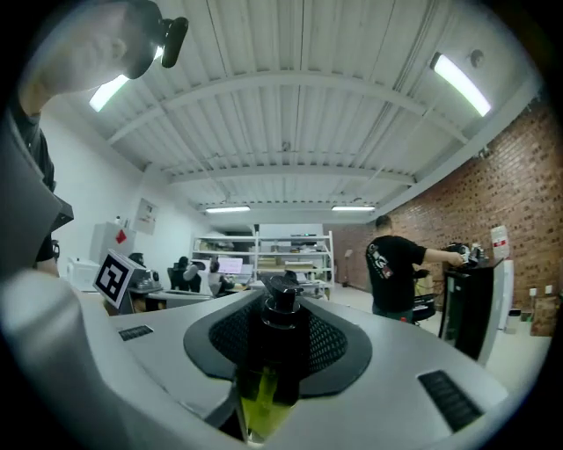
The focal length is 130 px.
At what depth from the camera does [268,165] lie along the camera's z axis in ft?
10.031

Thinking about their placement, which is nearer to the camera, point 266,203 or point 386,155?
point 386,155

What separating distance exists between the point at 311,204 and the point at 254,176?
106.56 inches

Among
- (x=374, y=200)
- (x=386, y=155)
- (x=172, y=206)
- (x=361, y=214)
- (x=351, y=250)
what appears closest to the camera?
(x=386, y=155)

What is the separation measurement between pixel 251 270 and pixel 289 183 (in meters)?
2.881

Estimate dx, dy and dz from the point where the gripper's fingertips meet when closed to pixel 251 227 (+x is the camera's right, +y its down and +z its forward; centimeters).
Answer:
(-111.8, -16.1, 574.9)

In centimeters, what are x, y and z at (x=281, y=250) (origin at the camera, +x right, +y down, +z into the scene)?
(17.3, 77.6, 475.8)

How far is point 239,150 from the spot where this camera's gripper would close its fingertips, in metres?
3.148

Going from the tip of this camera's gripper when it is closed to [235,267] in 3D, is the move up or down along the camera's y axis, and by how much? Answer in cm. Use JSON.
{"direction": "down", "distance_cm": 113.9}

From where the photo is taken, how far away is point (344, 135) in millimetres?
2077

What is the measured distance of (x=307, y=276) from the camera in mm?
4266

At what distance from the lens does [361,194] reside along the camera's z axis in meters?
4.177

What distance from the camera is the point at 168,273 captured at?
9.679 feet

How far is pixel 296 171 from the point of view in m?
2.988

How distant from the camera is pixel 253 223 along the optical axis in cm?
558.8

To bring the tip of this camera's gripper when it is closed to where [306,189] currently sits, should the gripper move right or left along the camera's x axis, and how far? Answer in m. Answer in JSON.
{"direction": "right", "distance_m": 0.980}

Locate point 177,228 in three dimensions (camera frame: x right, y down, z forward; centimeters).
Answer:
(-320.4, -5.3, 371.7)

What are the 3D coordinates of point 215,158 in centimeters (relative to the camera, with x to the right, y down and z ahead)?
(-144.6, -168.4, 275.6)

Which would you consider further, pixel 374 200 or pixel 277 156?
pixel 374 200

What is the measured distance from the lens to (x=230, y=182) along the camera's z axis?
3.718m

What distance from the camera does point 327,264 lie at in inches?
191.57

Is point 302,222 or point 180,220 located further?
point 302,222

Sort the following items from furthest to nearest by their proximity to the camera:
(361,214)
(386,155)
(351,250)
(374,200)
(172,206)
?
(351,250), (361,214), (374,200), (172,206), (386,155)

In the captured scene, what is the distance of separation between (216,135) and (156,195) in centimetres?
229.3

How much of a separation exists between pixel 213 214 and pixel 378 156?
6.317 metres

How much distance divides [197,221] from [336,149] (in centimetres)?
538.5

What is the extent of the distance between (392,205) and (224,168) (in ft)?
18.414
